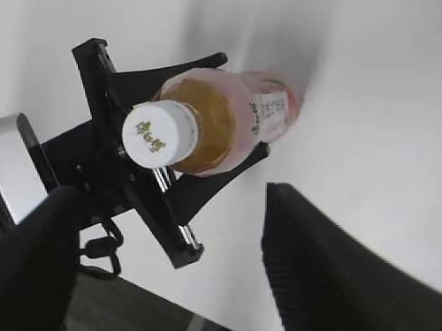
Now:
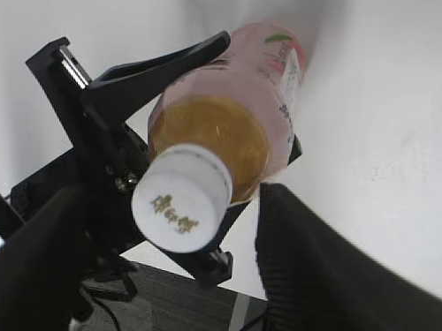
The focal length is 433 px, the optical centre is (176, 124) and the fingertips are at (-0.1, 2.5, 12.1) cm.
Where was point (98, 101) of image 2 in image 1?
[119, 85]
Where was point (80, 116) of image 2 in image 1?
[102, 96]
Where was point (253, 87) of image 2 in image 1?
[235, 87]
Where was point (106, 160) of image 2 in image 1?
[114, 133]
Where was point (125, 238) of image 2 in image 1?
[117, 200]
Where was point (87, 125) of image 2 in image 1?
[105, 105]
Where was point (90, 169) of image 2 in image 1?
[101, 138]
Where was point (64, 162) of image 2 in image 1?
[83, 131]
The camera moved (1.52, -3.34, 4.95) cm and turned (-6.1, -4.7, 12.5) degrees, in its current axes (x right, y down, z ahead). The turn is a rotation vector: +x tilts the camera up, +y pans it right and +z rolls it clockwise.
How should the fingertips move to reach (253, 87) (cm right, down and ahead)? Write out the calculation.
Same point in image 1: (235, 87)
Lens distortion: small
Without the rotation = (235, 87) rotated by (6.1, 4.7, -12.5) degrees = (258, 23)
Parallax in y = 23 - 87 = -64 px
Pixels from centre = 23 - 124 = -101 px
Depth = (focal length · move down - pixels from centre · move ahead) / parallax = (433 · (-3.34) - (-101) · 4.95) / (-64) = (-1446.22 - (-499.95)) / (-64) = -946.27 / (-64) = 14.8 cm
Right of the camera = (x - centre x) · depth / focal length = (253 - 176) · 14.8 / 433 = 2.6 cm
Down from the camera = (y - centre y) · depth / focal length = (87 - 124) · 14.8 / 433 = -1.3 cm
Offset = (right, down, depth) - fingertips = (2.6, -1.3, 14.8) - (-0.1, 2.5, 12.1) = (2.7, -3.8, 2.7) cm
Would the fingertips close on that exact spot? no
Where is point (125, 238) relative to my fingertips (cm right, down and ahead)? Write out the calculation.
Same point in image 1: (117, 200)
Lens distortion: small
Without the rotation = (117, 200) rotated by (6.1, 4.7, -12.5) degrees = (166, 160)
Parallax in y = 160 - 238 = -78 px
Pixels from centre = 160 - 124 = 36 px
Depth = (focal length · move down - pixels from centre · move ahead) / parallax = (433 · (-3.34) - 36 · 4.95) / (-78) = (-1446.22 - 178.2) / (-78) = -1624.42 / (-78) = 20.8 cm
Right of the camera = (x - centre x) · depth / focal length = (125 - 176) · 20.8 / 433 = -2.4 cm
Down from the camera = (y - centre y) · depth / focal length = (238 - 124) · 20.8 / 433 = 5.5 cm
Offset = (right, down, depth) - fingertips = (-2.4, 5.5, 20.8) - (-0.1, 2.5, 12.1) = (-2.3, 3.0, 8.7) cm
Would the fingertips close on that exact spot? no
